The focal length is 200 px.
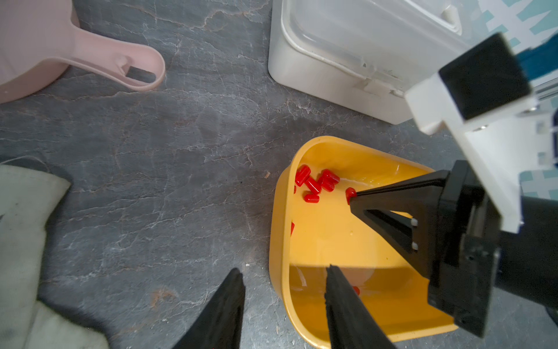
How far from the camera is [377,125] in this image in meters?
0.323

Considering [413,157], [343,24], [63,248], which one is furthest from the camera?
[413,157]

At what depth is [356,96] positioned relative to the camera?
10.44 inches

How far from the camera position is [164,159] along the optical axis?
0.606ft

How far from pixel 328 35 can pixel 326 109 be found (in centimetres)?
10.5

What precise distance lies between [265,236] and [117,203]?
0.134 meters

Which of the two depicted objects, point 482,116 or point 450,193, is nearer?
point 482,116

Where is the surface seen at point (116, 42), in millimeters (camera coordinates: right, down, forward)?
(-134, -97, 159)

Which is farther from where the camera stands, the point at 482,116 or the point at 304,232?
the point at 304,232

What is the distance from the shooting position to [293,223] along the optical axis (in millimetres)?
212

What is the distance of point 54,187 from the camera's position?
5.62 inches

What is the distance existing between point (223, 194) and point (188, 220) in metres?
0.039

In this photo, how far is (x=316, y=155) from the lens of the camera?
0.214m

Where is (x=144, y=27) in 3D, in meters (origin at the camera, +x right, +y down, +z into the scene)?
(-0.144, -0.139, 0.204)

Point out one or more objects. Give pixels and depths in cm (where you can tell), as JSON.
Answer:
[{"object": "pink scoop", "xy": [91, 61], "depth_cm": 15.6}, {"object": "wall", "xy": [279, 241]}]

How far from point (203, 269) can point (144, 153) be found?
11.3cm

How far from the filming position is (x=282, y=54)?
214 millimetres

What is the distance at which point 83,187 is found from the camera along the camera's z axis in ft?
0.513
